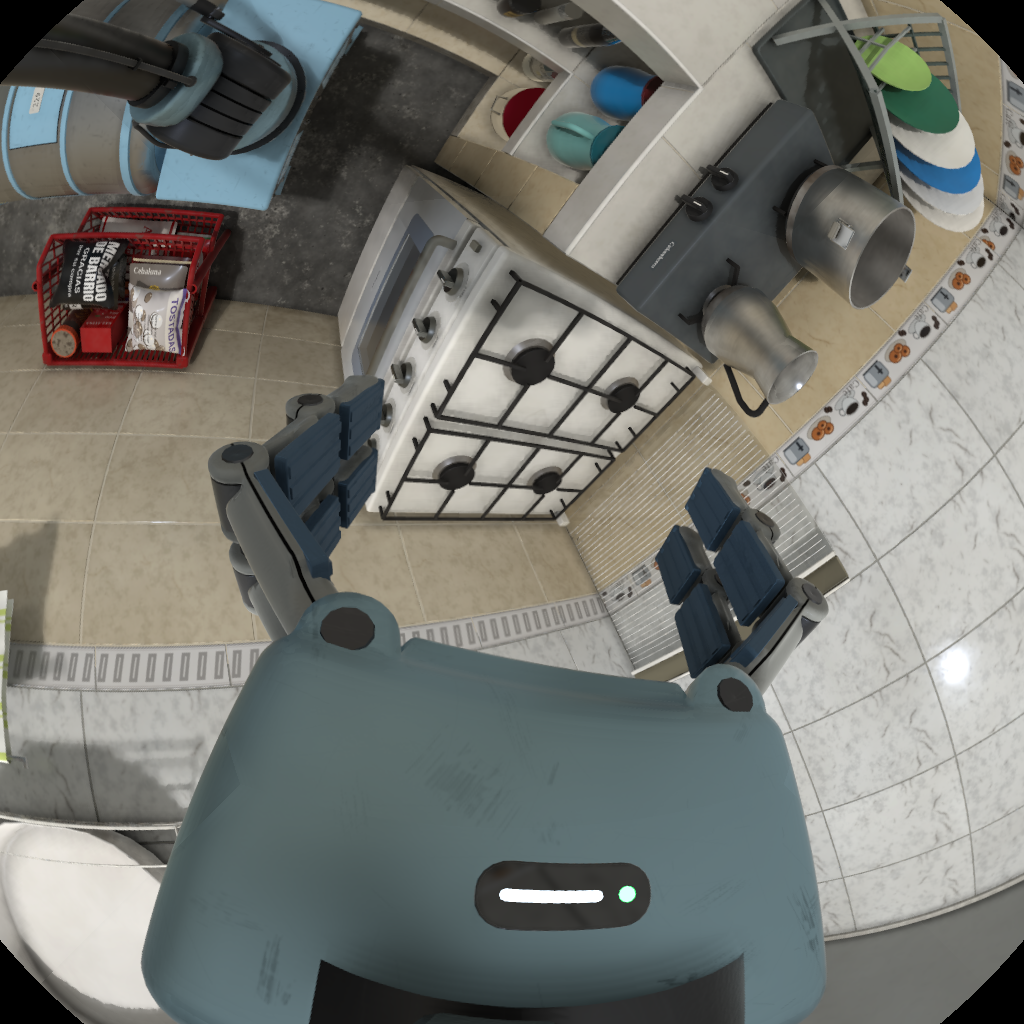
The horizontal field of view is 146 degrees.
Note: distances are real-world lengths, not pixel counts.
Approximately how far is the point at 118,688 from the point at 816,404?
1366 millimetres

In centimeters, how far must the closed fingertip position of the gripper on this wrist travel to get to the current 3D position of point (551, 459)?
76.5

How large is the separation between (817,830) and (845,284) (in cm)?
109.9

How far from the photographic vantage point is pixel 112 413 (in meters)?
0.578

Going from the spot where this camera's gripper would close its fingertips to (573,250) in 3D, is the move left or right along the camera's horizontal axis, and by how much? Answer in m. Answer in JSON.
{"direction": "right", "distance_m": 0.080}

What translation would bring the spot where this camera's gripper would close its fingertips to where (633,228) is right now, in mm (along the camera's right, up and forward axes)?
(174, 413, 334)

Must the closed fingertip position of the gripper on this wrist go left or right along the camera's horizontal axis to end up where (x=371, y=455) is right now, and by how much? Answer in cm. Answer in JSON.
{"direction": "left", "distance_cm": 6.1}

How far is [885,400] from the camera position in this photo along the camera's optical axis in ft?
1.719

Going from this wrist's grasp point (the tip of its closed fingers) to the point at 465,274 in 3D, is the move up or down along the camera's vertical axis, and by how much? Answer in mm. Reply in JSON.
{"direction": "up", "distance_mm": 339}

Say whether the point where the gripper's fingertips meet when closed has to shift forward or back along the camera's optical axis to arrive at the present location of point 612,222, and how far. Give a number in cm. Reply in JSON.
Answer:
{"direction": "forward", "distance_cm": 31.8}

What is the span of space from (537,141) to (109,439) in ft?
3.661

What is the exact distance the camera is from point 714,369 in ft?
2.734

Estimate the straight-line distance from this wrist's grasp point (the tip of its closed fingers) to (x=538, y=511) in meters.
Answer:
0.949

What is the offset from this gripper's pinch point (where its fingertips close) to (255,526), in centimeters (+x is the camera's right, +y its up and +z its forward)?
(-5.8, -1.6, -8.2)

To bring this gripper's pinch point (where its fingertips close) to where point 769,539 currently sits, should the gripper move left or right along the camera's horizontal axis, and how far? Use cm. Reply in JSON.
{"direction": "right", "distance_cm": 7.2}

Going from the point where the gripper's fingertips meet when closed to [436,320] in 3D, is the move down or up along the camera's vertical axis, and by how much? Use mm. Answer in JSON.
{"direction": "up", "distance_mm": 292}

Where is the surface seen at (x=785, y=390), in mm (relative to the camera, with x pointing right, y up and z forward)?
(431, 191, 513)

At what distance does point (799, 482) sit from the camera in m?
0.686

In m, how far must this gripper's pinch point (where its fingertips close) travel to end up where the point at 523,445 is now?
0.624

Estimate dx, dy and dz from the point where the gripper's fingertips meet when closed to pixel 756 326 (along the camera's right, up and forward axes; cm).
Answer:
(33.8, 25.0, 30.8)
